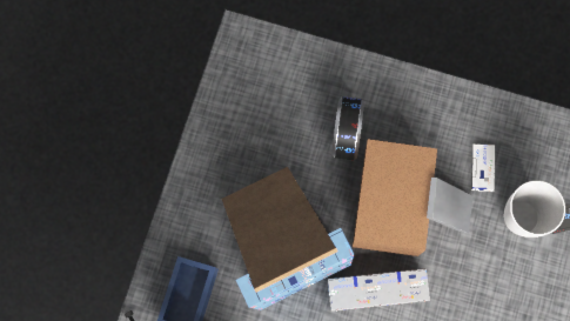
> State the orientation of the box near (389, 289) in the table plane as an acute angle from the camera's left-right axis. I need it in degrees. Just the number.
5
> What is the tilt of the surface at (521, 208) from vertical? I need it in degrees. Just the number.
88
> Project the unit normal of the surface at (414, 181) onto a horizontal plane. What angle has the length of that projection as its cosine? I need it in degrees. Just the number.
90
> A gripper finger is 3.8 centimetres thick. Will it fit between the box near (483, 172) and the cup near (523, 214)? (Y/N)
N
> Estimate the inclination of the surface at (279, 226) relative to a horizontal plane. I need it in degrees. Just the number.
55
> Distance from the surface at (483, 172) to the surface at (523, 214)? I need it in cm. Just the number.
8.0
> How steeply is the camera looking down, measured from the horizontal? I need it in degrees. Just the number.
78
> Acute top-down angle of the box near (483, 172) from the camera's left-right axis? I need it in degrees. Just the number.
87
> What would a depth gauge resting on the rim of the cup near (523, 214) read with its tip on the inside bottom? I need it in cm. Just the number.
9.3
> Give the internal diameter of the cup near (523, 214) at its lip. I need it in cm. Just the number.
6.7
